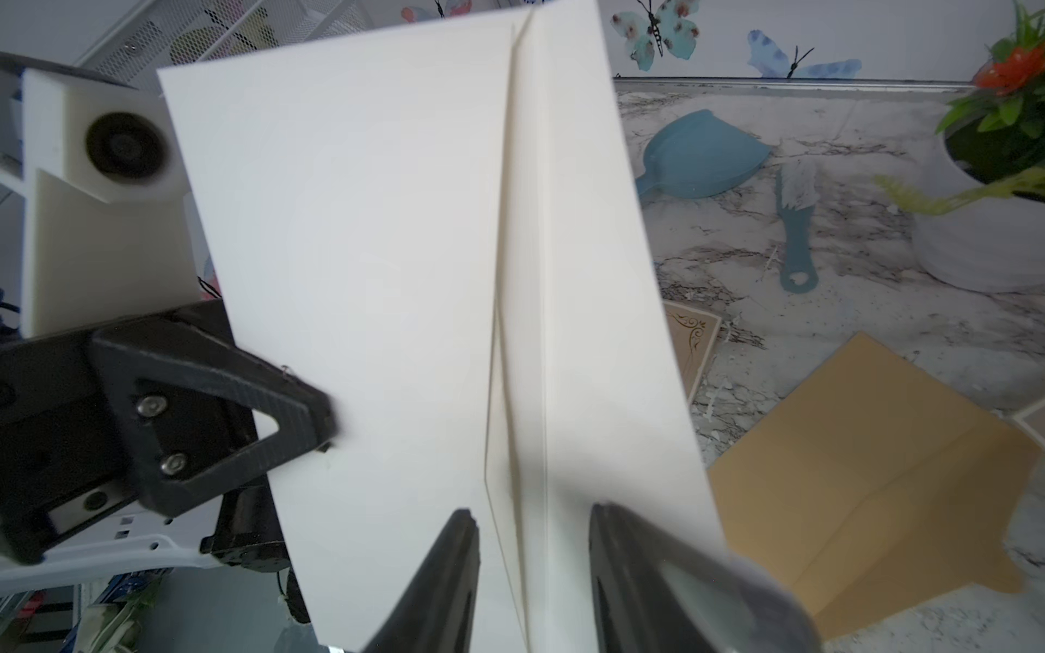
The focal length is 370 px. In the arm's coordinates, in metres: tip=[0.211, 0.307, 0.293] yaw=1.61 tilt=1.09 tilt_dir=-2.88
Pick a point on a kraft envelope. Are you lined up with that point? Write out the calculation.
Kraft envelope: at (868, 488)
Spot straight below the gripper: (656, 566)
Offset right in the image ≈ 0.167 m
Offset up in the image ≈ 0.046 m
Image right, in the arm's axes = (cos(yaw), sin(yaw)) = (cos(1.61), sin(1.61)) = (-0.039, 0.999)
Image up, in the arm's axes = (-sin(yaw), cos(yaw)) = (-0.999, -0.039)
Move = offset right × image right + offset up × image up = 0.167 × (-0.039, 0.999) + 0.046 × (-0.999, -0.039) = (-0.052, 0.165) m
Goal = tip + move = (0.211, 0.307) + (-0.052, 0.165) = (0.159, 0.472) m
Length of the move = √((-0.052)² + 0.165²) = 0.173 m
Lined up (within 0.02 m)? 0.173 ≥ 0.02, so no
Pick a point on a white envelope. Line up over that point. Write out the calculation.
White envelope: at (411, 180)
Spot straight below the gripper: (656, 566)
Offset right in the image ≈ -0.003 m
Offset up in the image ≈ 0.060 m
Image right, in the arm's axes = (cos(yaw), sin(yaw)) = (cos(1.61), sin(1.61)) = (-0.039, 0.999)
Image up, in the arm's axes = (-sin(yaw), cos(yaw)) = (-0.999, -0.039)
Move = offset right × image right + offset up × image up = -0.003 × (-0.039, 0.999) + 0.060 × (-0.999, -0.039) = (-0.060, -0.005) m
Goal = tip + move = (0.211, 0.307) + (-0.060, -0.005) = (0.151, 0.302) m
Length of the move = √((-0.060)² + (-0.005)²) = 0.060 m
Already lined up (within 0.02 m)? 0.060 ≥ 0.02, so no
